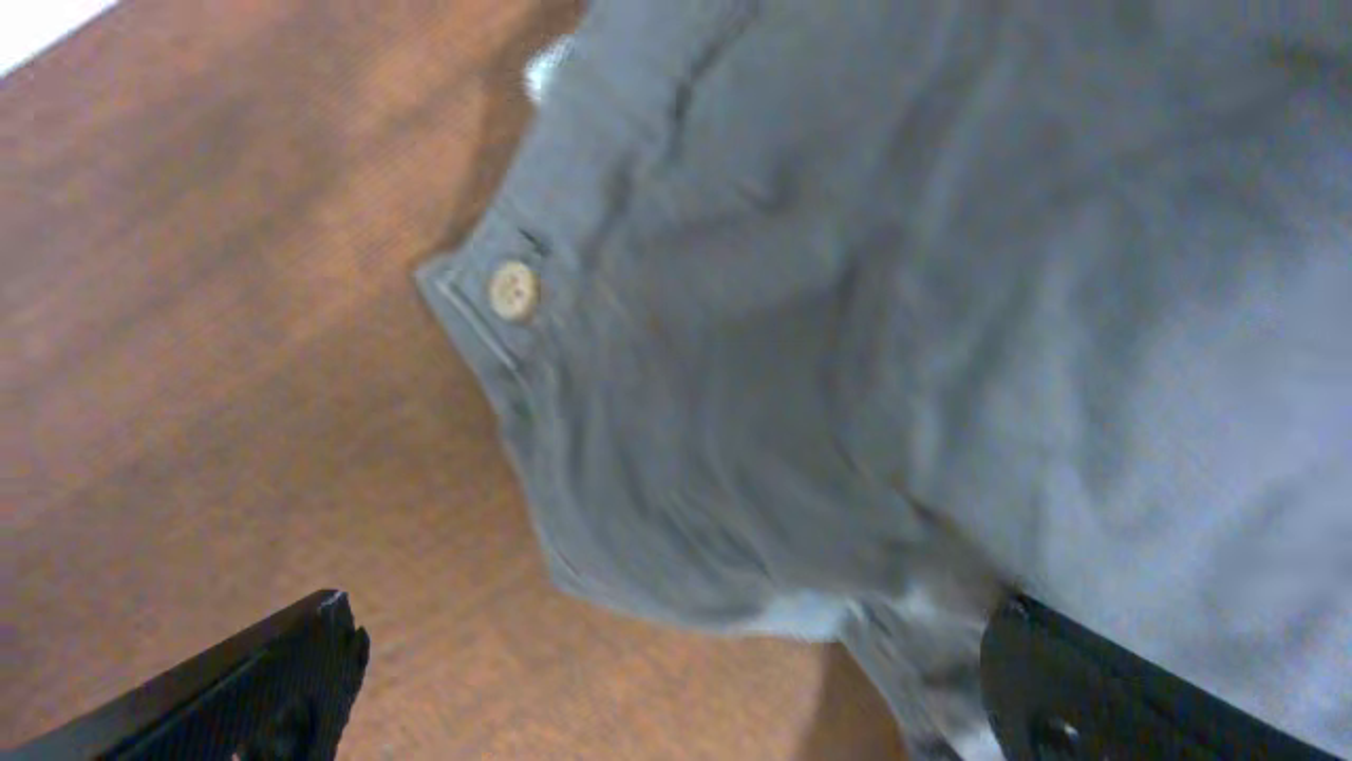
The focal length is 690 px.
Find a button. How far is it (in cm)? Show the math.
Position in the image: (510, 288)
Endpoints: (513, 261), (513, 320)
Size in the image = 320 - 261 = 59 px
Real size ≈ 1.7 cm
Depth = focal length * real size / size in the image = 690 * 1.7 / 59 = 19.9 cm
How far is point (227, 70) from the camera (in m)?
0.24
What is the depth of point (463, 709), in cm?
19.5
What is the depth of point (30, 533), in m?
0.22
